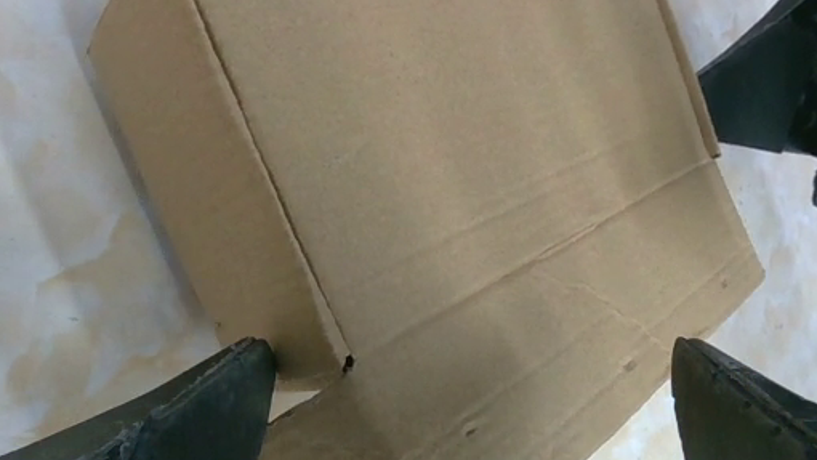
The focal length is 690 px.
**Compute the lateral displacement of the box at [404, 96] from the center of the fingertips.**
1.5 cm left.

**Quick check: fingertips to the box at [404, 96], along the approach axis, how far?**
Approx. 5.2 cm.

